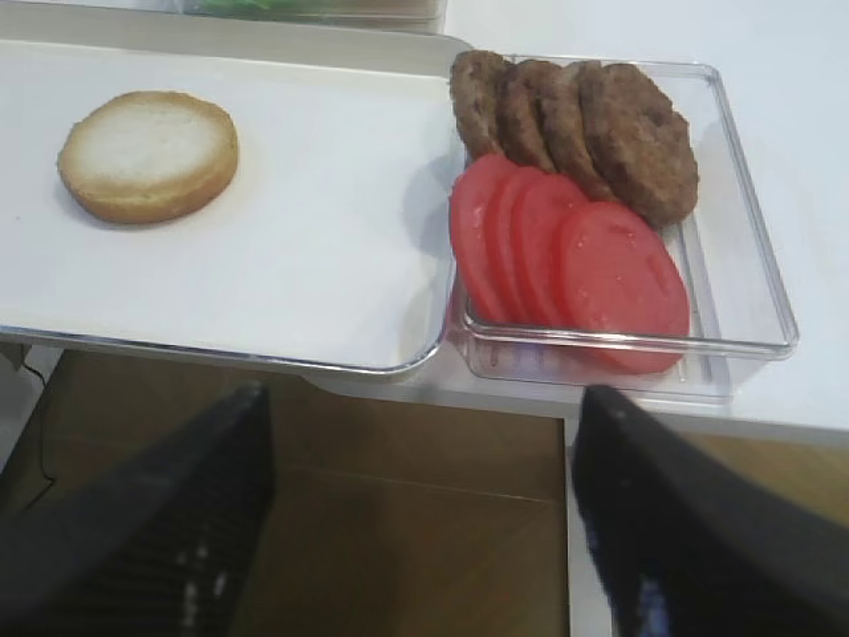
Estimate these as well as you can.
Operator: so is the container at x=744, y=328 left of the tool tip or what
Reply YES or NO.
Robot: NO.
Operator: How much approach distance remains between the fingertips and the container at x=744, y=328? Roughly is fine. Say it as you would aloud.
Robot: Eighteen centimetres.
